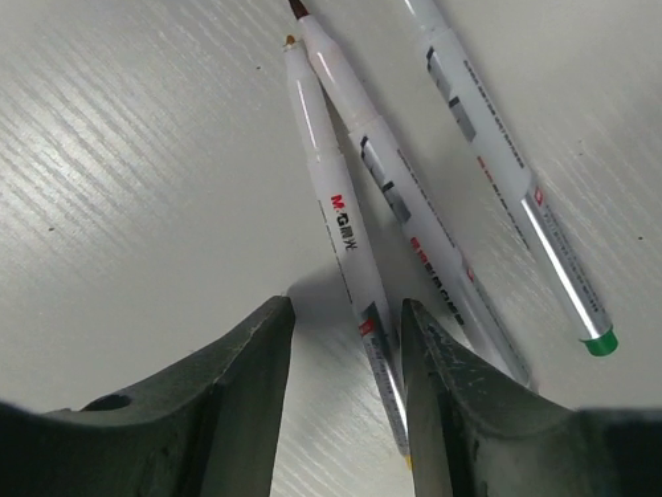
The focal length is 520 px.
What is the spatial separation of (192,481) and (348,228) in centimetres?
8.1

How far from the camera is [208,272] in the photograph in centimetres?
15.0

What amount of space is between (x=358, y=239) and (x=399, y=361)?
38mm

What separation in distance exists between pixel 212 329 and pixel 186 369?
62 mm

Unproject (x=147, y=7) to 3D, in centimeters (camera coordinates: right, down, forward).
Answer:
(-4.5, -5.9, 13.0)

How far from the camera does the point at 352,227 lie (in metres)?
0.141

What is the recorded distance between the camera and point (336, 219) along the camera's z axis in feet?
0.462

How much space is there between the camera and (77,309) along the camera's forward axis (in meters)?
0.156

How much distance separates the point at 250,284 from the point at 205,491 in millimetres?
74

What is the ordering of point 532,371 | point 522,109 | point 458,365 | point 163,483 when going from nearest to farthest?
1. point 163,483
2. point 458,365
3. point 522,109
4. point 532,371

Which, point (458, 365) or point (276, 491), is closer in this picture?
point (458, 365)

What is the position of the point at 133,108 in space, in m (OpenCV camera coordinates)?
(-0.051, -0.036, 0.137)

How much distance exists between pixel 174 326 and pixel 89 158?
5.2 centimetres

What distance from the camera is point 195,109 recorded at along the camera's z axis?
13.6cm

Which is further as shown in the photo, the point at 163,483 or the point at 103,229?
the point at 103,229

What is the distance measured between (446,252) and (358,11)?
2.59 inches

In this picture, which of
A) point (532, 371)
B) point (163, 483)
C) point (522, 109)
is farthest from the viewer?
point (532, 371)

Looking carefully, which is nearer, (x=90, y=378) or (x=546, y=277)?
(x=546, y=277)

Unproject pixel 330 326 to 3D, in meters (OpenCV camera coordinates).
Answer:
(0.000, 0.023, 0.152)

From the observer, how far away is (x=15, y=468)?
0.143 feet

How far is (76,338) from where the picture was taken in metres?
0.158

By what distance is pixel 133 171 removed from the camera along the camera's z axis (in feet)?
0.466

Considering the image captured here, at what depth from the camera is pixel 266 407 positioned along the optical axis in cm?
12.9
